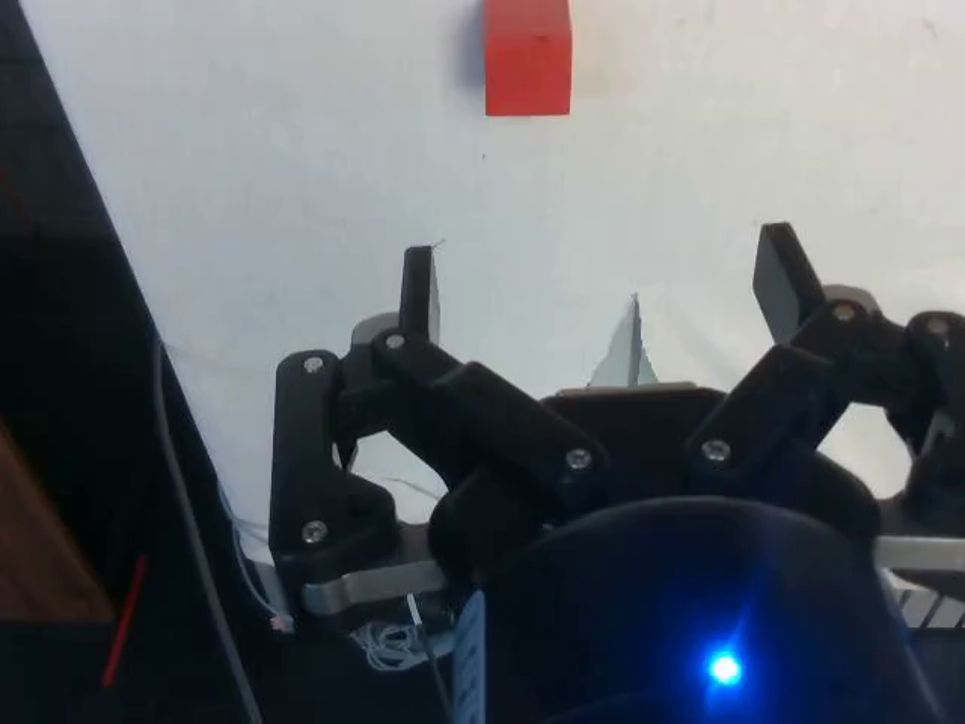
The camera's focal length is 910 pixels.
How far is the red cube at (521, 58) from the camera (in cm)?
49.6
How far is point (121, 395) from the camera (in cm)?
140.9
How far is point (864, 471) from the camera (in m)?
0.846
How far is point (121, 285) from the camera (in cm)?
155.1
